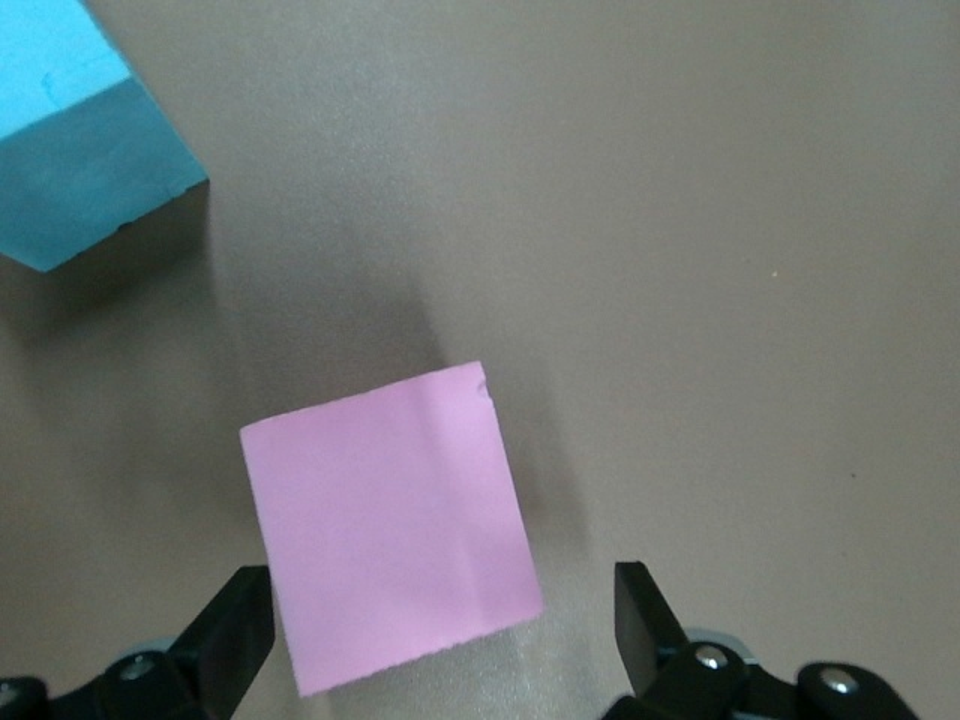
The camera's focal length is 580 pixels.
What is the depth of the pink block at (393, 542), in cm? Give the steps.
True size ≈ 6.1 cm
Edge pixels: (357, 396), (422, 654)
Size in pixels = √((422 − 357)² + (654 − 396)²) = 266 px
Depth = focal length × true size / size in pixels = 580 × 6.1 / 266 = 13.3 cm
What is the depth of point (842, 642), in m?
0.21
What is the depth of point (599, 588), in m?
0.20
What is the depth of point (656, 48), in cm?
23.3
